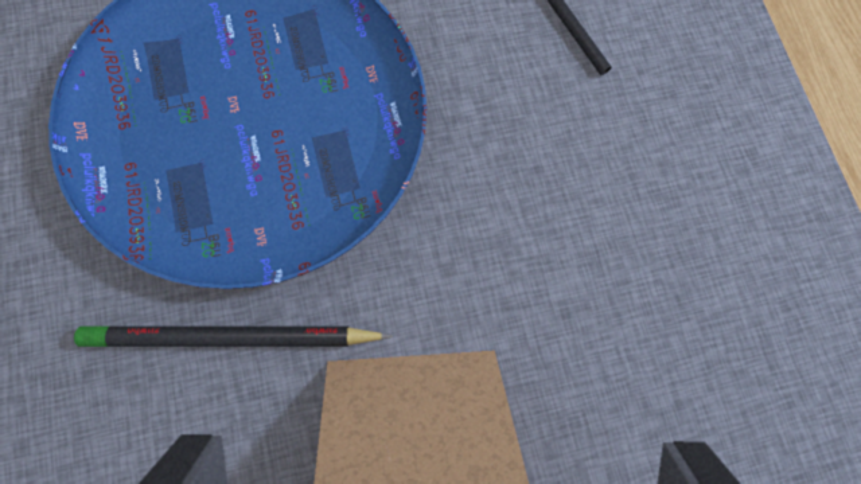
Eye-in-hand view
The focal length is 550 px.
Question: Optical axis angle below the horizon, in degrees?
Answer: about 75°

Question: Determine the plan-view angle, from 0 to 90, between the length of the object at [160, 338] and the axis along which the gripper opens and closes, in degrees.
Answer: about 1°

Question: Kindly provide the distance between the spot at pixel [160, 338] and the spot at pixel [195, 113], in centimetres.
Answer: about 11.0 centimeters

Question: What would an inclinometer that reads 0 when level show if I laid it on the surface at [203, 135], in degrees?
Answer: about 0°

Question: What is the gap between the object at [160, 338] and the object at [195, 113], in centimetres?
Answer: about 1.7 centimeters

